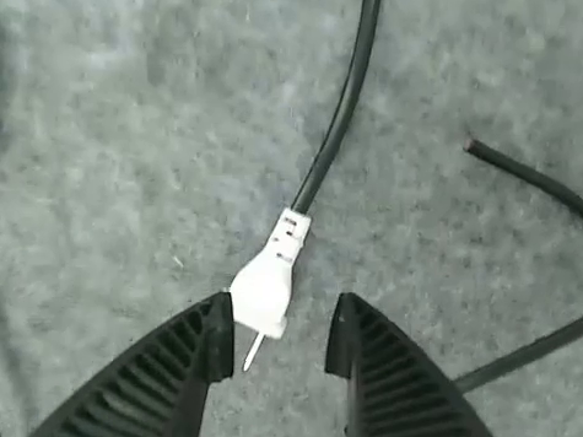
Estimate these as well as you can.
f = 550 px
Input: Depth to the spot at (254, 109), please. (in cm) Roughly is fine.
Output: 18 cm
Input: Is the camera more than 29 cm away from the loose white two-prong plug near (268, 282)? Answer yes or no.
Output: no
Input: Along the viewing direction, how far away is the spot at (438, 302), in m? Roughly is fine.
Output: 0.19 m
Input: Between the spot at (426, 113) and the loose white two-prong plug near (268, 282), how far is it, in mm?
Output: 75 mm
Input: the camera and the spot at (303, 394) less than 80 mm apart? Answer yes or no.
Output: no
